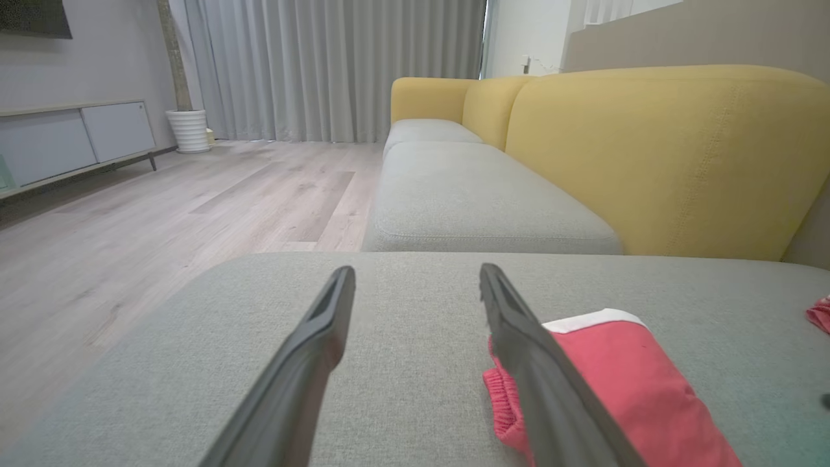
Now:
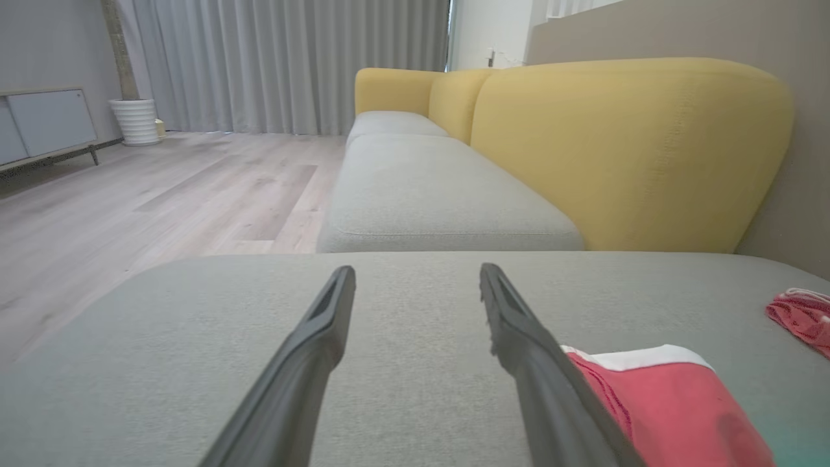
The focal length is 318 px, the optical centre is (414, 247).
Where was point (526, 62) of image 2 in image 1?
[563, 69]
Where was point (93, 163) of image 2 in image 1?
[152, 169]
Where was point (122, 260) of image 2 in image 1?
[182, 257]
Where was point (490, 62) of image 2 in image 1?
[526, 69]
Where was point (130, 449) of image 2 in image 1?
[232, 403]
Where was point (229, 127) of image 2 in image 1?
[272, 136]
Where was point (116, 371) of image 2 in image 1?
[212, 342]
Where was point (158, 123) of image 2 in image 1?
[208, 132]
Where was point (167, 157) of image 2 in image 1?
[217, 163]
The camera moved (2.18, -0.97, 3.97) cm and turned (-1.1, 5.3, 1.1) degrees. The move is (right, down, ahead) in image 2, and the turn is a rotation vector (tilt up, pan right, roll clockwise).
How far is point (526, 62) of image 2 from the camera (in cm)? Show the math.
Same point in image 1: (563, 69)
Lens distortion: small
Without the rotation = (563, 69) rotated by (1.1, -5.3, -1.1) degrees = (527, 65)
Disparity in y = 65 - 62 = 3 px, too small to triangulate
Depth: about 166.4 cm
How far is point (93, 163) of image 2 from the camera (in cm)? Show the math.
Same point in image 1: (152, 169)
Lens distortion: too large to triangulate
Depth: about 209.2 cm
